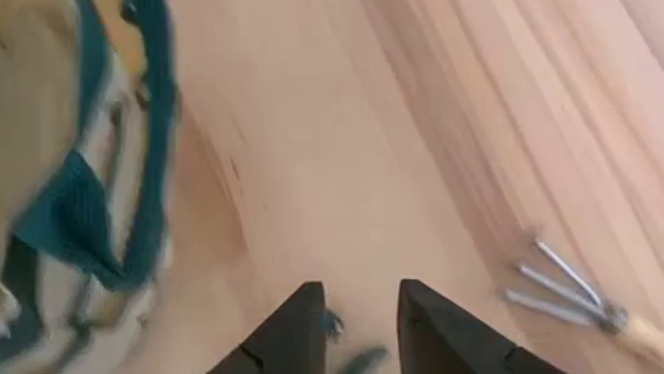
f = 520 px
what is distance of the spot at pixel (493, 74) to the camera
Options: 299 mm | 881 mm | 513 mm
299 mm
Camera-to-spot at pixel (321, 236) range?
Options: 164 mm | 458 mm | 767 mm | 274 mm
274 mm
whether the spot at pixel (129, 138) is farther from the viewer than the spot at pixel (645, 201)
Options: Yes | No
No
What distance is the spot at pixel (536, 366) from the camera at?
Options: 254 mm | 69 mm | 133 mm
69 mm
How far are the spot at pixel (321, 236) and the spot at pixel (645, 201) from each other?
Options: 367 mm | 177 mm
177 mm
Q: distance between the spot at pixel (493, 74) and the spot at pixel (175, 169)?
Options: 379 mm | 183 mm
183 mm
